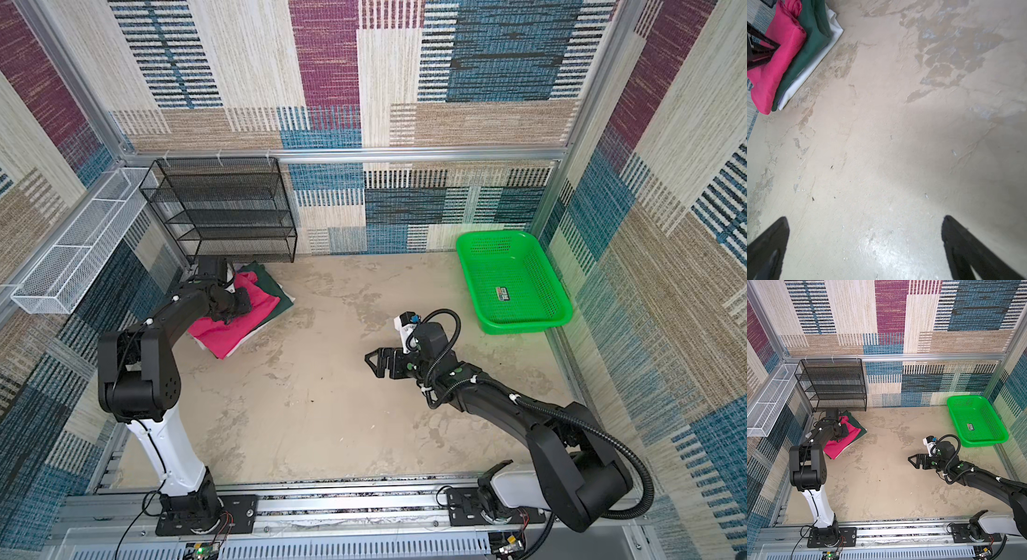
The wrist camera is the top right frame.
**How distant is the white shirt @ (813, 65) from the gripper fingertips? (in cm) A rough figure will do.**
38

